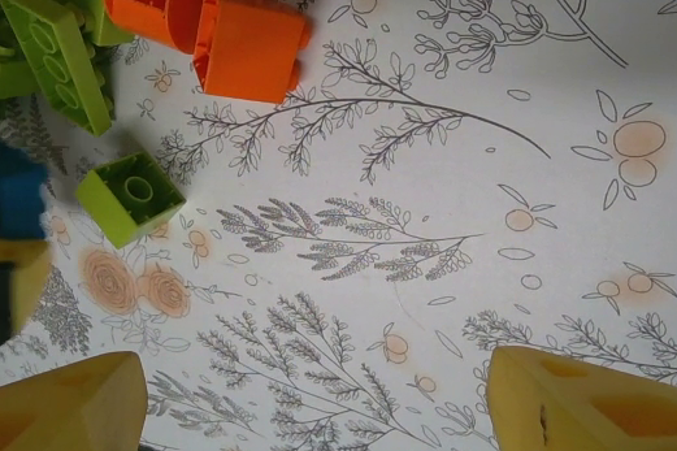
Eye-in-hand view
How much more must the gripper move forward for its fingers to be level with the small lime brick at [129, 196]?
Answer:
~12.3cm
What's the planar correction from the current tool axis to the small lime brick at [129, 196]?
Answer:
left 7.7cm, down 2.6cm
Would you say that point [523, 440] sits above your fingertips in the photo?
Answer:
no
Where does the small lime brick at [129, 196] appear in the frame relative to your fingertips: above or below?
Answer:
above
